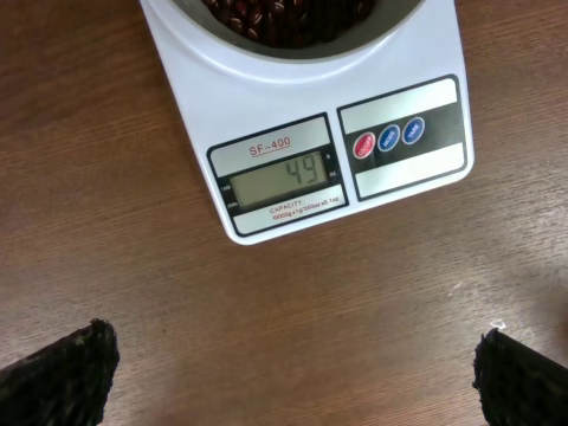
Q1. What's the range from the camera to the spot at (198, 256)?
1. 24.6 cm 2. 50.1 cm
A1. 1

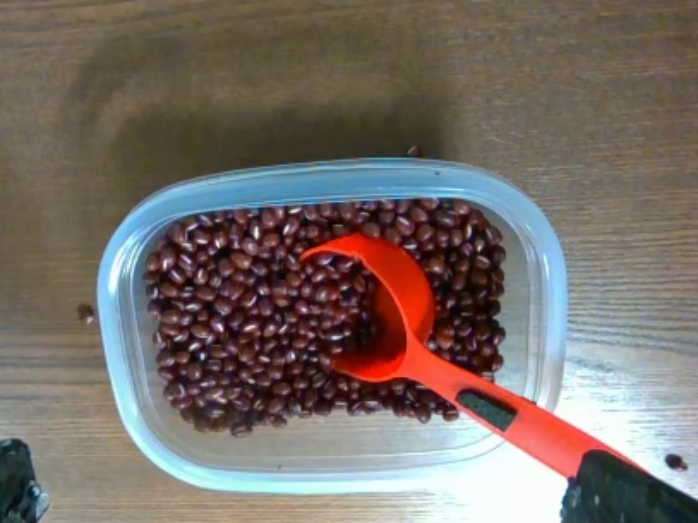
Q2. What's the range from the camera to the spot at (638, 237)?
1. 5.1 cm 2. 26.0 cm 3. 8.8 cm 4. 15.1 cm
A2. 2

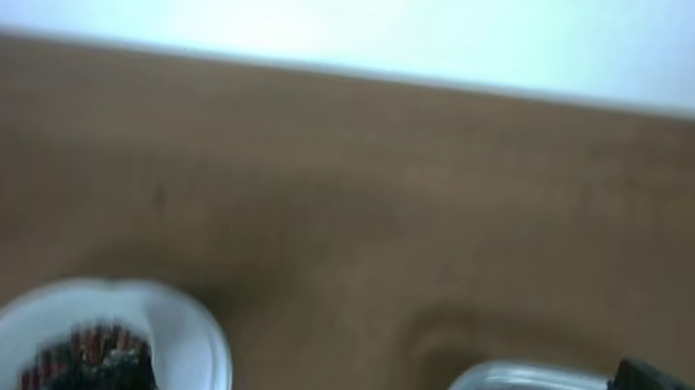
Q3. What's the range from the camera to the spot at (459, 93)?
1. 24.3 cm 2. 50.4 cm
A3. 2

